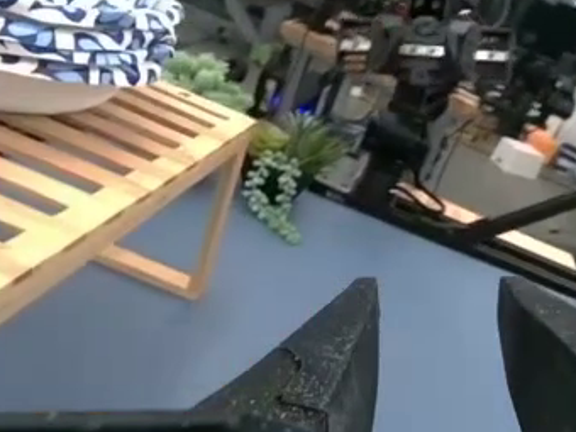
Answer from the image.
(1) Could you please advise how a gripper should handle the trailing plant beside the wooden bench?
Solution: Hold it gently by its base or pot so the trailing stems aren't crushed or pulled off.
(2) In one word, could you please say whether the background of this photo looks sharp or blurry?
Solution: Blurry
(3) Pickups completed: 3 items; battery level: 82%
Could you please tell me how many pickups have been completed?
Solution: 3 items
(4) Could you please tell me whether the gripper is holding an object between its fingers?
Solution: No, there is nothing held between the gripper's fingers.
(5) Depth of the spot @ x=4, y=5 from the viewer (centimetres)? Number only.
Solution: 27.1
